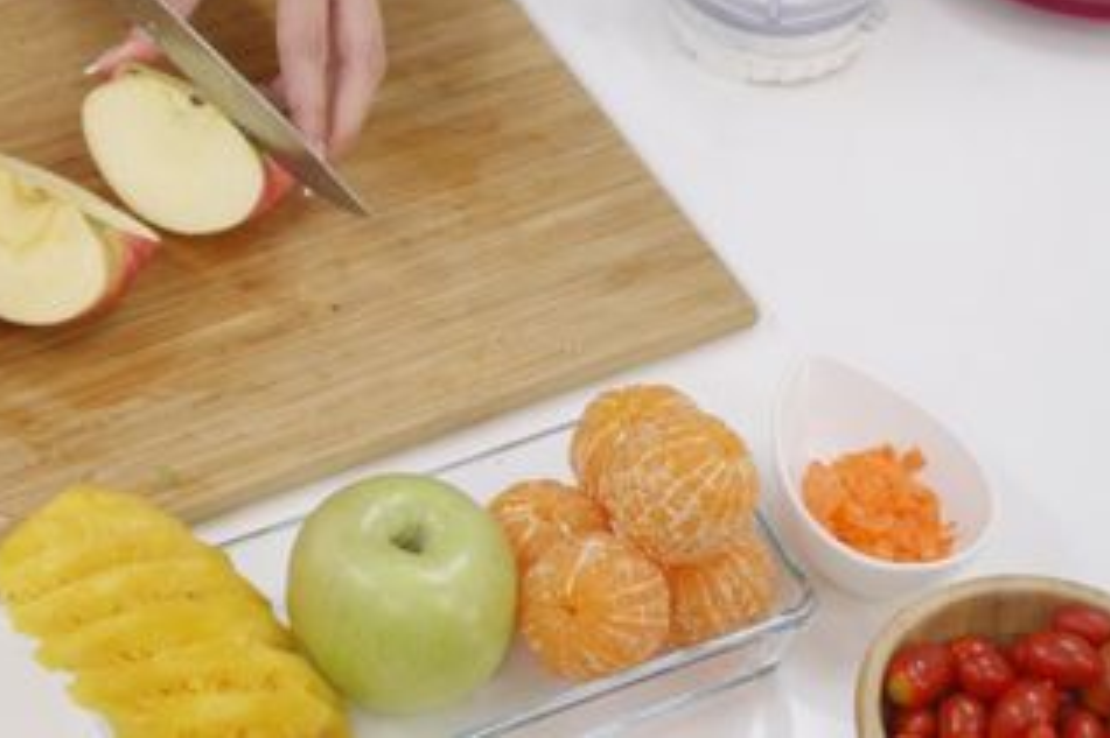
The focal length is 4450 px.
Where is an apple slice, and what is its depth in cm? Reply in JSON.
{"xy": [33, 239], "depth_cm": 153.1}
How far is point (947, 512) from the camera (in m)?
1.480
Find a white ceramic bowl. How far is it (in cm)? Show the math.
Pixel: (845, 428)
Endpoints: (789, 372), (954, 571)
Apparent span = √((954 - 789)² + (571 - 372)²) = 259 px
True span ≈ 8.7 cm
Distance = focal length · true span / apparent span = 4450 · 8.7 / 259 = 149.5 cm
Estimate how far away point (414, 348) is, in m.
1.540
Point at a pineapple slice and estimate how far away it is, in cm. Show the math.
Pixel: (197, 680)
Endpoints: (71, 690), (313, 669)
Apparent span = √((313 - 71)² + (690 - 669)²) = 243 px
True span ≈ 7.5 cm
Distance = focal length · true span / apparent span = 4450 · 7.5 / 243 = 137.3 cm
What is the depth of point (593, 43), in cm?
167.4
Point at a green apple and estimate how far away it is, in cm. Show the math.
Pixel: (404, 592)
Endpoints: (358, 484), (446, 704)
Apparent span = √((446 - 358)² + (704 - 484)²) = 237 px
True span ≈ 7.4 cm
Distance = focal length · true span / apparent span = 4450 · 7.4 / 237 = 138.9 cm
